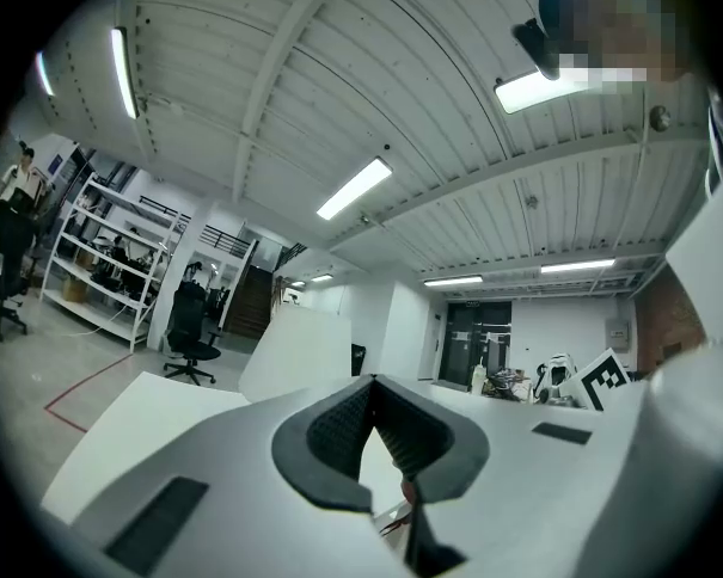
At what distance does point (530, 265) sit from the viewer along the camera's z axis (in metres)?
2.333

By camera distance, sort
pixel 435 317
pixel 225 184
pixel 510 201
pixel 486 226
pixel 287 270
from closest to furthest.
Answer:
1. pixel 510 201
2. pixel 486 226
3. pixel 225 184
4. pixel 435 317
5. pixel 287 270

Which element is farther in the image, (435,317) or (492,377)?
(435,317)

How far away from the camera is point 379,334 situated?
11.499 ft

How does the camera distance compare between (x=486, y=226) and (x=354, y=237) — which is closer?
(x=486, y=226)

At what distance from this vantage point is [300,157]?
1.857 metres

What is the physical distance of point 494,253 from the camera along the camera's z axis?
2.656 metres

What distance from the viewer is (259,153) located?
6.041 ft

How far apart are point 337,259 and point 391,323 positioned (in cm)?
185.0

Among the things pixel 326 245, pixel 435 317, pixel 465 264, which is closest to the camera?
pixel 465 264

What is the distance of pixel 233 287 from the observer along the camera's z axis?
4.146m

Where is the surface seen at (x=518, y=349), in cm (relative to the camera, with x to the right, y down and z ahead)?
(358.0, 139.9, 320.6)

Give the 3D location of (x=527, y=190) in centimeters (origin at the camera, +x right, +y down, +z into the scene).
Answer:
(183.1, -110.7, 139.8)

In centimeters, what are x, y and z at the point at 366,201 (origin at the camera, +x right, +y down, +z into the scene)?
(6.1, -124.7, 240.4)

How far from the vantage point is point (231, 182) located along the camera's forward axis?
2.401m

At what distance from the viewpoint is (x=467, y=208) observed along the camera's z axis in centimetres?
200.2

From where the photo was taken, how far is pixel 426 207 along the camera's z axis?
2.002 metres

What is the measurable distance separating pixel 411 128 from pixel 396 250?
7.528 feet

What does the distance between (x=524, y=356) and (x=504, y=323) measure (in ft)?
3.019

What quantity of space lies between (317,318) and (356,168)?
2163mm

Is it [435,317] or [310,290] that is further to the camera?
[310,290]

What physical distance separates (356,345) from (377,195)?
2.909 m

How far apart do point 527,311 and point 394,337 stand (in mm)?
3233
